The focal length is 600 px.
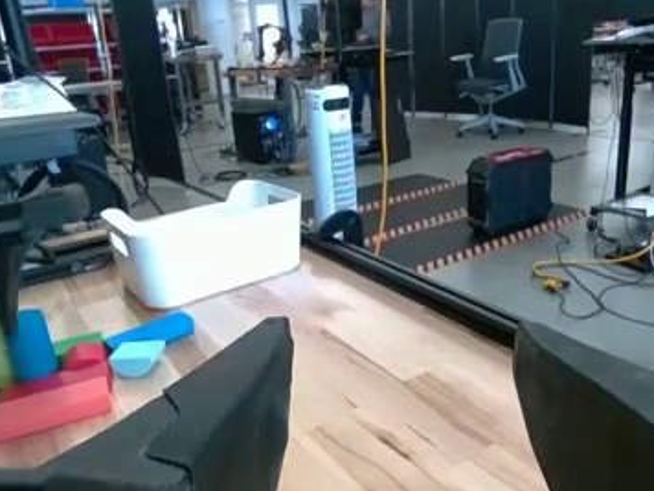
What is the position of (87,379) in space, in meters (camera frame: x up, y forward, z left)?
(-0.102, 0.459, 0.182)

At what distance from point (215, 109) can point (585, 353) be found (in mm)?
5485

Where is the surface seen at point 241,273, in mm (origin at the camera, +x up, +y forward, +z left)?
(-30, 650, 91)

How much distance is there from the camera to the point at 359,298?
600mm

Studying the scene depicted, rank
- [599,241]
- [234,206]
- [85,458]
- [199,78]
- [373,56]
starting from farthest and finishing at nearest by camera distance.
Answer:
[199,78] → [373,56] → [599,241] → [234,206] → [85,458]

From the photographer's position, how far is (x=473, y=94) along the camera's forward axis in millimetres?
4946

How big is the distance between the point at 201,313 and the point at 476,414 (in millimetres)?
302

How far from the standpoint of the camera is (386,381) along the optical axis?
0.450 meters

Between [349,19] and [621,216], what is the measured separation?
8.660 ft

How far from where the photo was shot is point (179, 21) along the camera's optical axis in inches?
201.13

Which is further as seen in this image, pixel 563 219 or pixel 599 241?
pixel 563 219

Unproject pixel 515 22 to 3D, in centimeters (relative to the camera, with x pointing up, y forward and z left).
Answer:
(176.9, 466.2, -150.3)

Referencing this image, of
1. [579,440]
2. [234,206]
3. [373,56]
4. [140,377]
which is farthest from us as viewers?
[373,56]

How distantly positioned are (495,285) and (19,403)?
2568 millimetres

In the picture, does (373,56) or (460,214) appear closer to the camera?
(460,214)

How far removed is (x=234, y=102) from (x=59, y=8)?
1.471 m

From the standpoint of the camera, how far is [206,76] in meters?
5.281

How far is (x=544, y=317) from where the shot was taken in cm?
245.4

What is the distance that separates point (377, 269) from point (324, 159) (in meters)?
1.636

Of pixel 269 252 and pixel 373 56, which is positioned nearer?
pixel 269 252

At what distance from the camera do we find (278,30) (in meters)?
5.251

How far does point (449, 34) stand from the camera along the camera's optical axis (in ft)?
17.625

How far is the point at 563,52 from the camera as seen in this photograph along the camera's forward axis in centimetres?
476.6
